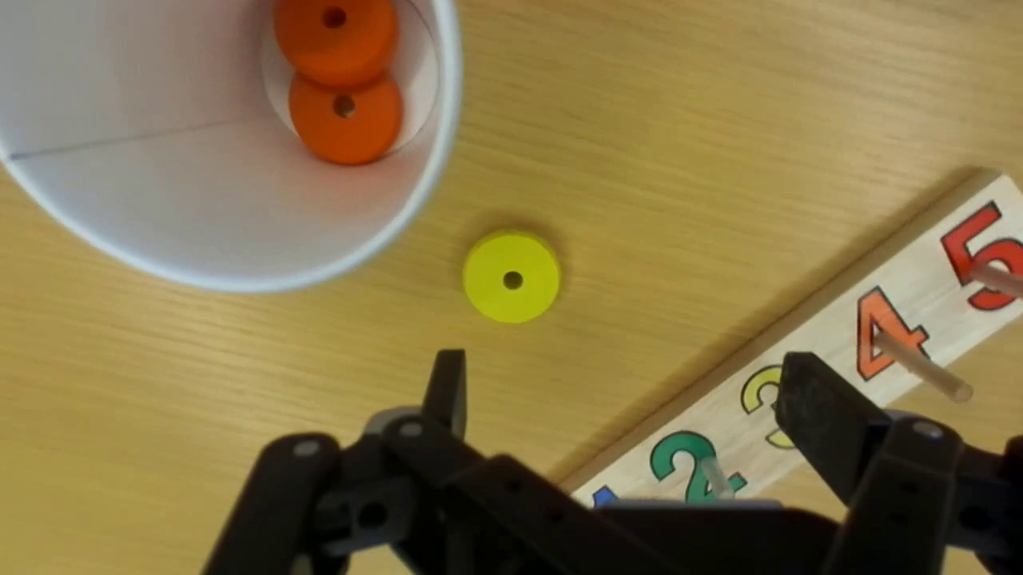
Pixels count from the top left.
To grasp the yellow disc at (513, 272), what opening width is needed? The yellow disc at (513, 272): about 3.6 centimeters.
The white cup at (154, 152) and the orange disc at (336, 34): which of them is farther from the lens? The orange disc lies farther out.
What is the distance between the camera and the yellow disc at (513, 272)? The depth is 22.4 centimeters.
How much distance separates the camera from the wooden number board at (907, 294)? 22.2 centimeters from the camera.
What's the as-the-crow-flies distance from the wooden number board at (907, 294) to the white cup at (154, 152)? About 25.1 centimeters apart.
